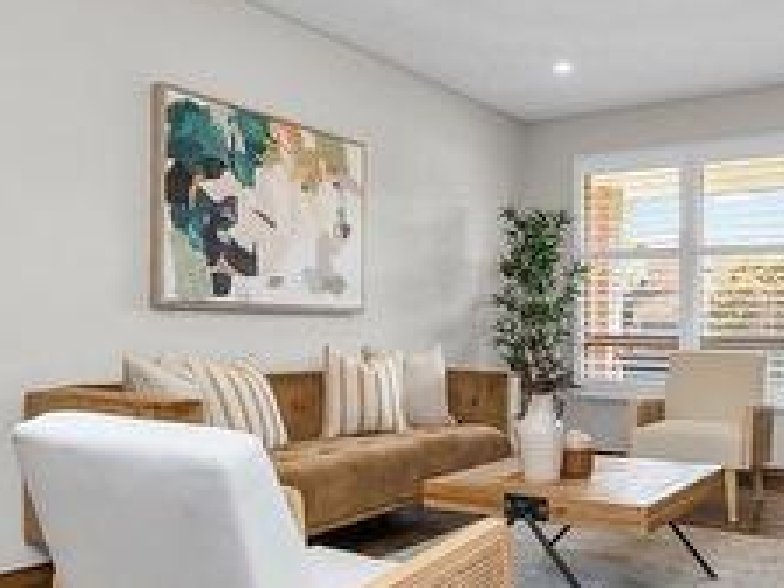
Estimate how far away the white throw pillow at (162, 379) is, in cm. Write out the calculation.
Edge pixels: (122, 372), (198, 386)
Real size ≈ 28.9 cm
Size in the image = √((198 − 122)² + (386 − 372)²) = 77 px
Focal length ≈ 810 px
Depth = focal length × real size / size in the image = 810 × 28.9 / 77 = 304.0 cm
